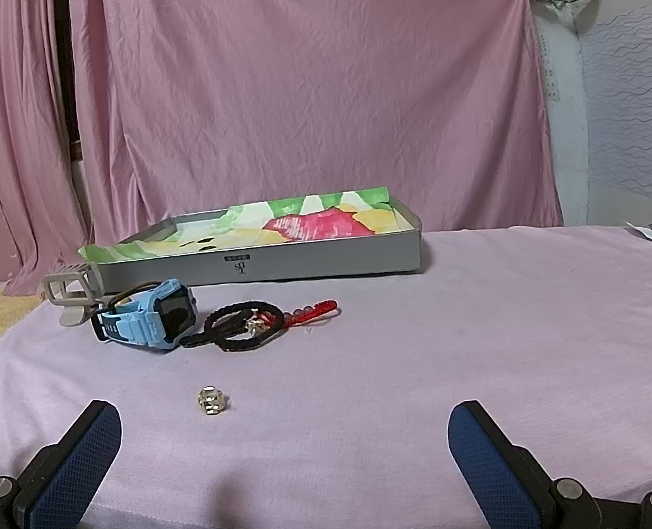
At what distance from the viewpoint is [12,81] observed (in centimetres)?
112.8

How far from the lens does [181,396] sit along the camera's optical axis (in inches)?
7.67

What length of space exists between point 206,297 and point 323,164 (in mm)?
873

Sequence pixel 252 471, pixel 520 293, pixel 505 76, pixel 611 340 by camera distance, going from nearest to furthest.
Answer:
pixel 252 471 < pixel 611 340 < pixel 520 293 < pixel 505 76

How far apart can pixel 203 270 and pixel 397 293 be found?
0.172 meters

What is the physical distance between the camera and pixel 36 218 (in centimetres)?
140.2

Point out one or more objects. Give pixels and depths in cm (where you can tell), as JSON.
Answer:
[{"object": "grey shallow box", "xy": [278, 262], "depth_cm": 33.3}, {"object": "black braided bracelet", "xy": [244, 326]}, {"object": "grey watch case", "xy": [68, 289]}, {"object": "pink-covered table", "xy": [468, 373], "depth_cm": 19.8}, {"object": "small pale earring", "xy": [212, 399], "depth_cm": 18.4}, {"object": "blue watch", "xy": [146, 324], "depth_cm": 23.0}]

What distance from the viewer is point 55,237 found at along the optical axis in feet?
4.569

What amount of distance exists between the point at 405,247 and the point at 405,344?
0.114 metres

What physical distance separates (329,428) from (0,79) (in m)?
1.989

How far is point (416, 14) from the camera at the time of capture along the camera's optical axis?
0.996 m

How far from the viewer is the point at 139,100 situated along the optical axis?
1.029 meters

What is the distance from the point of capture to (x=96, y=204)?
113.4 centimetres

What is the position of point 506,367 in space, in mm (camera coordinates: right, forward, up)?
(103, 198, -56)

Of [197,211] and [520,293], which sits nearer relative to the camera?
[520,293]

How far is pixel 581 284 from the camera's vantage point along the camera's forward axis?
0.939 ft

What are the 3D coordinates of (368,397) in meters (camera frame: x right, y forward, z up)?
(0.023, 0.188, -0.067)

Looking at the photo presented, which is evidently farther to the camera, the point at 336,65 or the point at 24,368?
the point at 336,65
